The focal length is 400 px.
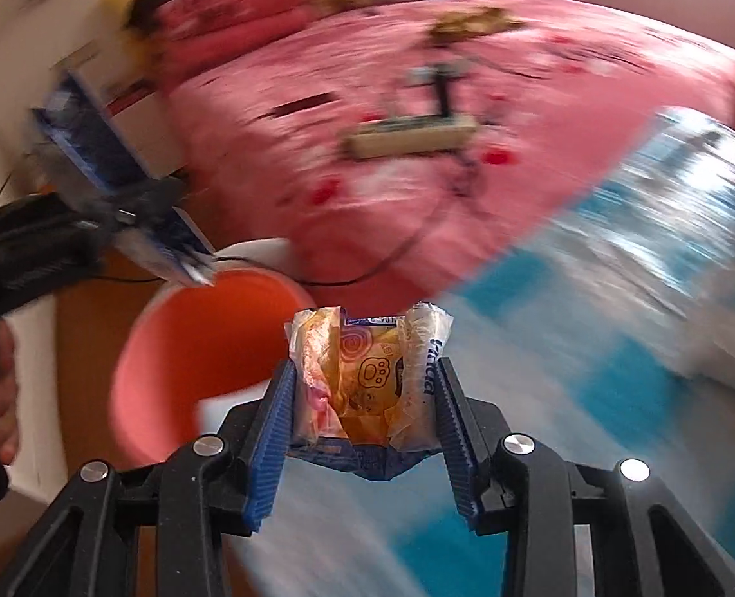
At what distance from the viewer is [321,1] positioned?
1.45 m

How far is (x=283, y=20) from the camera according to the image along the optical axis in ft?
4.35

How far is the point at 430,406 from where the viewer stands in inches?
4.20

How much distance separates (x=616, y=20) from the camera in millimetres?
1000

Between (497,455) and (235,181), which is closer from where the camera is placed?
(497,455)

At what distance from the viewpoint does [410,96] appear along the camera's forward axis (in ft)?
2.27

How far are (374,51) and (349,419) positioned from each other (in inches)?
43.79

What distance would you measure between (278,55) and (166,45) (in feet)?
1.68

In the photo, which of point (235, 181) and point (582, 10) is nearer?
point (235, 181)

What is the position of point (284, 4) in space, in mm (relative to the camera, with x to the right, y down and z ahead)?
(-348, -1196, 1274)

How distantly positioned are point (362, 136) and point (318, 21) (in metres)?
1.38

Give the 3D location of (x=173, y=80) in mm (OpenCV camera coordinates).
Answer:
(-809, -884, 1315)

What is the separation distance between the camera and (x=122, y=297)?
1242 millimetres

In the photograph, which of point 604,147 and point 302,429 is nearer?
point 302,429

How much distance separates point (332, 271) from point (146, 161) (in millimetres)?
1538

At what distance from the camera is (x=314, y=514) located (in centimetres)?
16.5

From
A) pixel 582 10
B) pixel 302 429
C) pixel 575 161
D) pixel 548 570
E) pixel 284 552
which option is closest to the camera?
pixel 548 570

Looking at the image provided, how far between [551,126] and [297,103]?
53.5 cm

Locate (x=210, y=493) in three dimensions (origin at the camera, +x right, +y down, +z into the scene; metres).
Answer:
(-0.030, 0.038, 0.066)

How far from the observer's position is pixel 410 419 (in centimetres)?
10.5

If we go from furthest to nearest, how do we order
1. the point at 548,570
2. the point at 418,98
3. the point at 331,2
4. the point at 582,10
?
the point at 331,2, the point at 582,10, the point at 418,98, the point at 548,570

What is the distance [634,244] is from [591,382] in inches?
4.36

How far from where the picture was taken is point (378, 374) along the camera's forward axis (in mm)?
116
